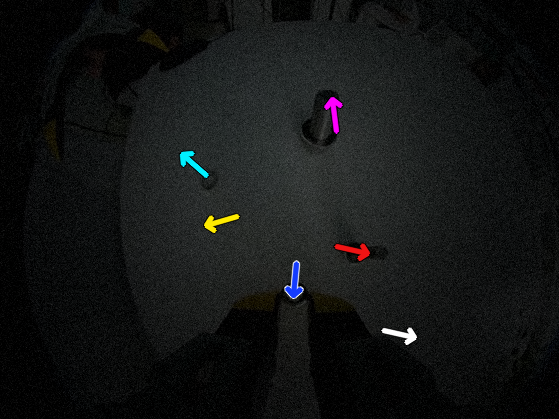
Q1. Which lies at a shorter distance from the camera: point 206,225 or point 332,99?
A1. Point 332,99

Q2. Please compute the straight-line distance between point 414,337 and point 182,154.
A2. 341 mm

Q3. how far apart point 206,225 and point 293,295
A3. 104 mm

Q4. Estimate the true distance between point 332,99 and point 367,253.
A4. 115 mm

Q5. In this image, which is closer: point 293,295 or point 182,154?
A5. Point 293,295

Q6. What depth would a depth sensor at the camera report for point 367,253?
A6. 119 mm

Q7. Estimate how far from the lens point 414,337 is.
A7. 136 mm

